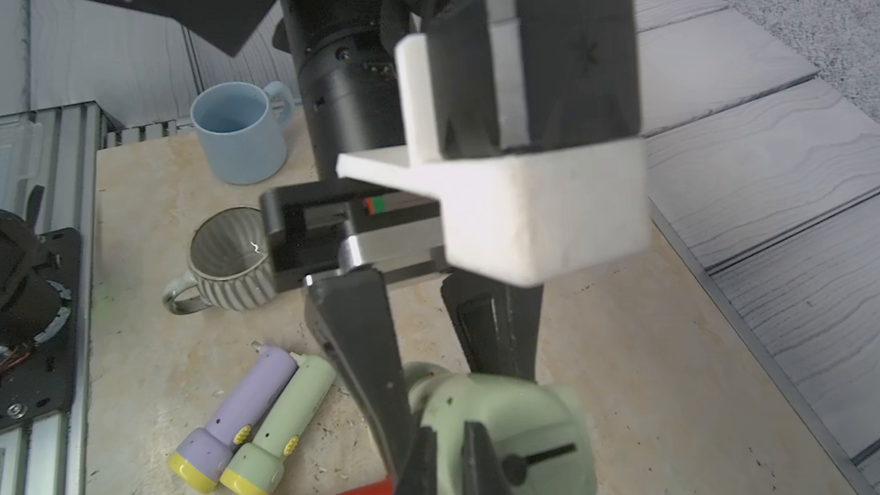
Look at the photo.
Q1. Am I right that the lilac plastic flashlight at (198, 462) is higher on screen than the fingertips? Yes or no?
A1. no

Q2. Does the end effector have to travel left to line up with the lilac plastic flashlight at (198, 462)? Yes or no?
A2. yes

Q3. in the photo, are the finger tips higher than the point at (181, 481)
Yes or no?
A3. yes

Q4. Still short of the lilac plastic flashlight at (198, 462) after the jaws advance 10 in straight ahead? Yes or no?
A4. no

